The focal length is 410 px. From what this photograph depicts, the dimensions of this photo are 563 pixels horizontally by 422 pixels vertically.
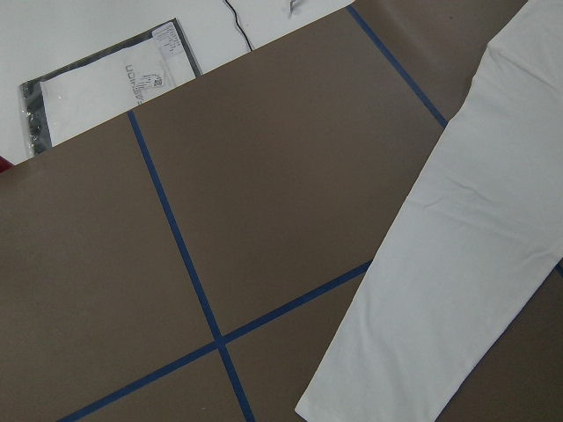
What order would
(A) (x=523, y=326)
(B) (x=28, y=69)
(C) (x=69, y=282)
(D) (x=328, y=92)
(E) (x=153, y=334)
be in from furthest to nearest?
(B) (x=28, y=69) > (D) (x=328, y=92) > (C) (x=69, y=282) > (E) (x=153, y=334) > (A) (x=523, y=326)

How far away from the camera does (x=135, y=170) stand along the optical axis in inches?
24.17

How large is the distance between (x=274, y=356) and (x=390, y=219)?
0.736ft

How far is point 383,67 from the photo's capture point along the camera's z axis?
0.62 m

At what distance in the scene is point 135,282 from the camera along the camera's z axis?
54.6 centimetres

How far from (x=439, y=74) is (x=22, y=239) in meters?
0.66

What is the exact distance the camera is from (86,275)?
0.56 m

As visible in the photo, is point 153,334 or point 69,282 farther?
point 69,282

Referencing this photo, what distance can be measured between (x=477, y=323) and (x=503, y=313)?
1.27 inches

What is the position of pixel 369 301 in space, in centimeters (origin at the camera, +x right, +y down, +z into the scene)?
(10.5, 10.6, 49.5)

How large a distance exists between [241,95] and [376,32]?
0.24 m

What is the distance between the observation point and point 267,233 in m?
0.55

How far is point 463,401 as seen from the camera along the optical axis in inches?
17.38

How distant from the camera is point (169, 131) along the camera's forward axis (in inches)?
24.93

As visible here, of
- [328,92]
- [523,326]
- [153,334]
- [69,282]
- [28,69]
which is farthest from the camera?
[28,69]

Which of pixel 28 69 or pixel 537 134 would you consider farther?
pixel 28 69

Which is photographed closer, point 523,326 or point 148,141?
point 523,326

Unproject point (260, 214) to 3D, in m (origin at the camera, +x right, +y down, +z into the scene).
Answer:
(-0.029, 0.001, 0.559)

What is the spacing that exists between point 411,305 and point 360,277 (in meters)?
0.07

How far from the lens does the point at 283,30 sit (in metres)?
0.82

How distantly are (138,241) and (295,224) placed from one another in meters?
0.22

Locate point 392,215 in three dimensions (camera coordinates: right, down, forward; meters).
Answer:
(0.144, 0.003, 0.531)

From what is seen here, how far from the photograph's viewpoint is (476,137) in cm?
55.6
